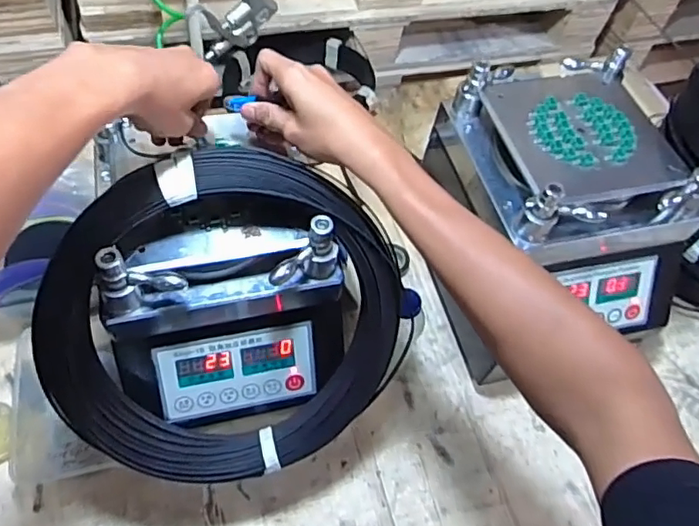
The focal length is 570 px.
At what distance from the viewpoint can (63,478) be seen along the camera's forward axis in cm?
62.3

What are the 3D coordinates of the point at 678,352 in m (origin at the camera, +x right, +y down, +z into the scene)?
(0.444, 0.120, 0.800)

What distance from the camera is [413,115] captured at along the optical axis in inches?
39.13

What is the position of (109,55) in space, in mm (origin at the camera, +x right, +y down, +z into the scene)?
(-152, -131, 346)

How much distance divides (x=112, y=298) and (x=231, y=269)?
0.345ft

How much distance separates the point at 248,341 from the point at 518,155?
1.089 feet

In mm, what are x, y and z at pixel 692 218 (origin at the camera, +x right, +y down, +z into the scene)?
(354, -47, 606)

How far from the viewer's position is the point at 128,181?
47.8 cm

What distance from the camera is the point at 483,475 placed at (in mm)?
685

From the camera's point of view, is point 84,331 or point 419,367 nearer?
point 84,331

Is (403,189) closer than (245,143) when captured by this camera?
Yes

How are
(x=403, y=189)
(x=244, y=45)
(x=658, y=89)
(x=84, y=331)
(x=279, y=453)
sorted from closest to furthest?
(x=403, y=189) < (x=84, y=331) < (x=279, y=453) < (x=244, y=45) < (x=658, y=89)

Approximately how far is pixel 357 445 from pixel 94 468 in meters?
0.30

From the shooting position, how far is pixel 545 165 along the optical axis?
589 millimetres

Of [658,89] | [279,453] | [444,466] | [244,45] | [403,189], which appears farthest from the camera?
[658,89]

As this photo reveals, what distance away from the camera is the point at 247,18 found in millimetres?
600

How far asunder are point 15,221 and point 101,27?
75.0 cm

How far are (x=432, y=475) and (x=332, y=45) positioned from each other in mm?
771

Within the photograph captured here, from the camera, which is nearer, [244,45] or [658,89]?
[244,45]

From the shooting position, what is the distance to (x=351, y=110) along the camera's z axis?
44.9 centimetres

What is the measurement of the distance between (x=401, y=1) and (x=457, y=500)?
31.91 inches

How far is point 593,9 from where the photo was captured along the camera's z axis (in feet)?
3.73

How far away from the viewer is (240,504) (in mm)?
636
